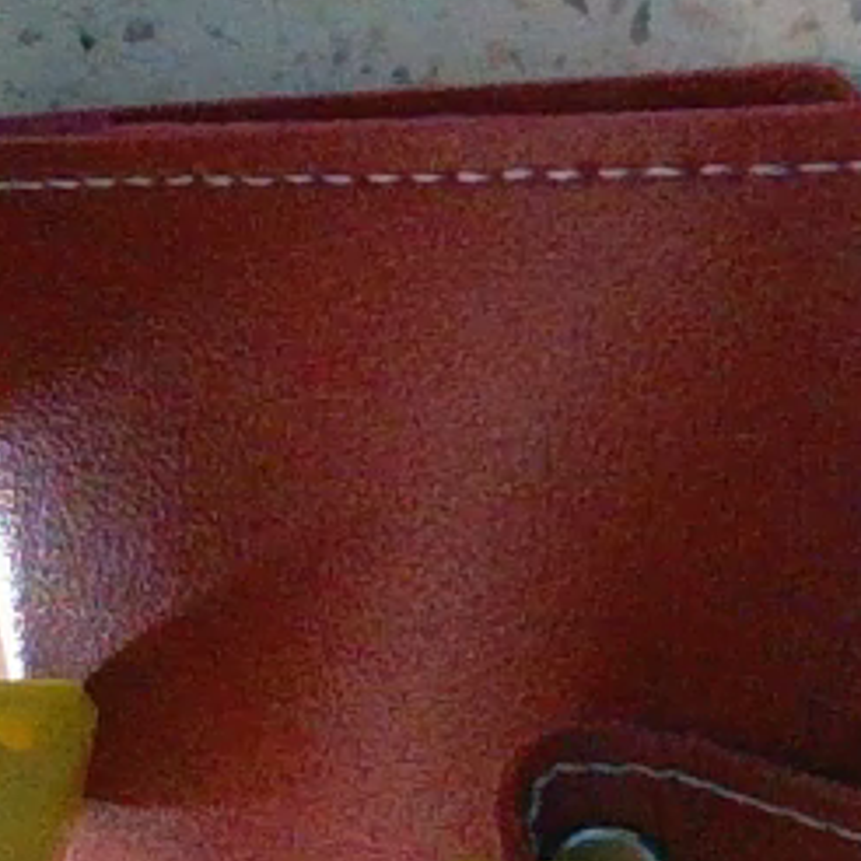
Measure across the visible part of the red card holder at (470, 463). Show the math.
Physical size ≈ 5.3 cm
Opposite edges: (450, 90), (500, 852)
Size in pixels = √((500 − 450)² + (852 − 90)²) = 764 px
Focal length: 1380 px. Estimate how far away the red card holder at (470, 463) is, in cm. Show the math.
Depth = focal length × physical size / size in pixels = 1380 × 5.3 / 764 = 9.6 cm
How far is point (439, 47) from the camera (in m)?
0.100
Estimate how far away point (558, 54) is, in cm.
9.7
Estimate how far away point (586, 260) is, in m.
0.085
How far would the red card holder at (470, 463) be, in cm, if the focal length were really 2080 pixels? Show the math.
Depth = focal length × physical size / size in pixels = 2080 × 5.3 / 764 = 14.4 cm
